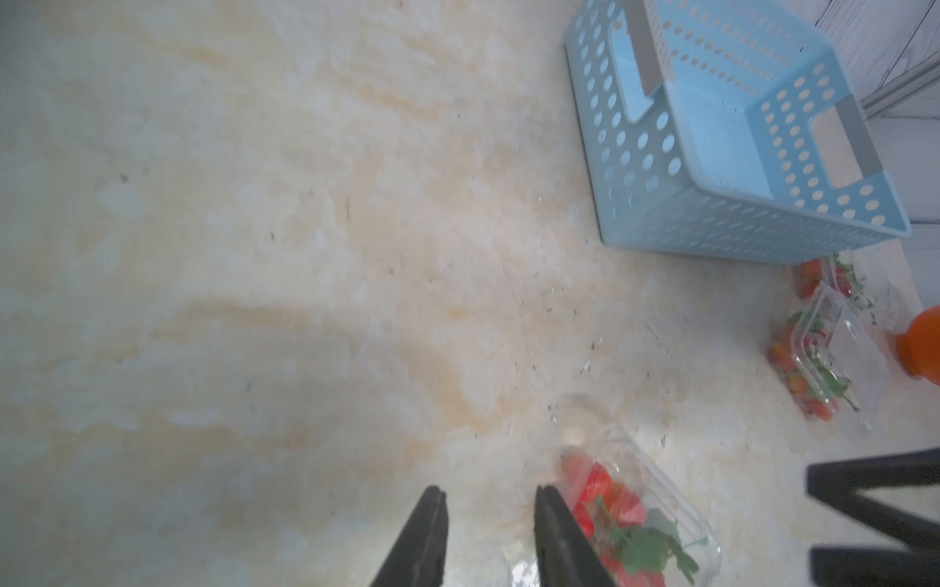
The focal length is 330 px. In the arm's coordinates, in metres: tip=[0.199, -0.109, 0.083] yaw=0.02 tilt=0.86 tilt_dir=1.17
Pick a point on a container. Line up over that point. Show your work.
Container: pixel (827, 359)
Where the gripper would land: (413, 459)
Gap right in the picture ≈ 0.381 m
Gap up in the picture ≈ 0.061 m
Picture right, in the arm's axes = (cos(yaw), sin(yaw)) = (cos(0.02), sin(0.02)) = (1.000, 0.020)
Picture up, in the arm's axes = (-sin(yaw), cos(yaw)) = (-0.020, 1.000)
Move = gap right · picture right + gap up · picture up = 0.381 · (1.000, 0.020) + 0.061 · (-0.020, 1.000) = (0.380, 0.069) m
New position = tip + move = (0.199, -0.109) + (0.380, 0.069) = (0.579, -0.040) m
Distance to move = √(0.380² + 0.069²) = 0.386 m
Lined up to begin with (within 0.02 m)? 0.386 ≥ 0.02, so no
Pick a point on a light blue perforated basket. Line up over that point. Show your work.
Light blue perforated basket: pixel (726, 131)
Where the gripper would land: (413, 459)
Gap right in the picture ≈ 0.324 m
Gap up in the picture ≈ 0.291 m
Picture right, in the arm's axes = (cos(yaw), sin(yaw)) = (cos(0.02), sin(0.02)) = (1.000, 0.020)
Picture up, in the arm's axes = (-sin(yaw), cos(yaw)) = (-0.020, 1.000)
Move = gap right · picture right + gap up · picture up = 0.324 · (1.000, 0.020) + 0.291 · (-0.020, 1.000) = (0.318, 0.297) m
New position = tip + move = (0.199, -0.109) + (0.318, 0.297) = (0.517, 0.188) m
Distance to move = √(0.318² + 0.297²) = 0.435 m
Lined up to begin with (within 0.02 m)? 0.435 ≥ 0.02, so no
